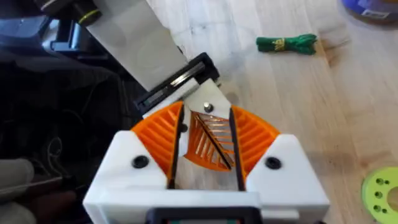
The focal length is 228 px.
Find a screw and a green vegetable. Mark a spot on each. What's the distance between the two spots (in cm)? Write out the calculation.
Screw: pixel (208, 107), depth ≈ 24.9 cm
Green vegetable: pixel (287, 43), depth ≈ 39.7 cm
Offset across the image ≈ 18.1 cm
Depth offset = 39.7 − 24.9 = 14.8 cm
Total distance = √(offset across the image² + depth offset²) = √(18.1² + 14.8²) = 23.4 cm
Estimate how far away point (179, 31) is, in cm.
48.5
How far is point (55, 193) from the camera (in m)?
1.243
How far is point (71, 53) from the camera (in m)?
0.296
